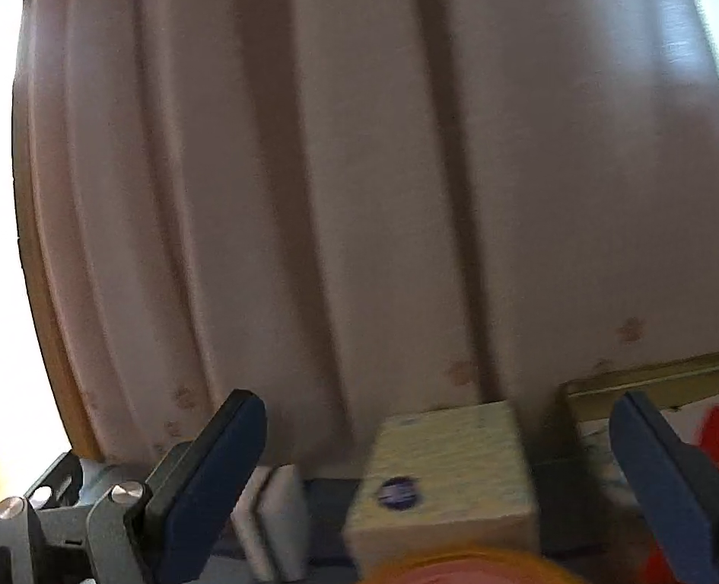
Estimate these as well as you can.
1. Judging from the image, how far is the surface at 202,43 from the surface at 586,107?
25.6 centimetres
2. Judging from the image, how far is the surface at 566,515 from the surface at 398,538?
11.5 centimetres
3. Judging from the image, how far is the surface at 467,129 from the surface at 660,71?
13.9 centimetres
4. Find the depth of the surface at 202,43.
26.6 centimetres
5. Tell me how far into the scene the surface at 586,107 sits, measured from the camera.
25.5 centimetres
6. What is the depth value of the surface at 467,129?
27.6 centimetres
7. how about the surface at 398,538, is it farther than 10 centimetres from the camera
yes
